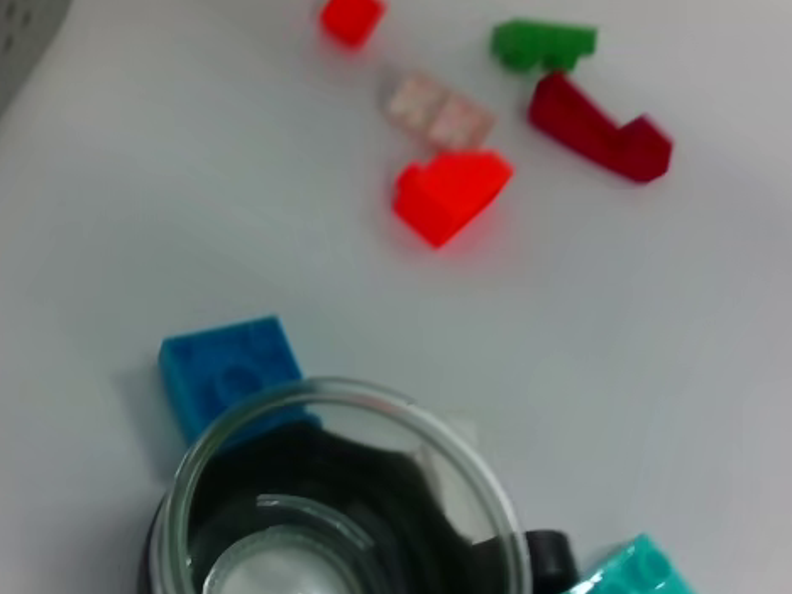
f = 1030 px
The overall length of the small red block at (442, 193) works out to 3.3 cm.
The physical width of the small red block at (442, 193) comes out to 2.0 cm.
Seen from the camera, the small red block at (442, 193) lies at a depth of 29.5 cm.
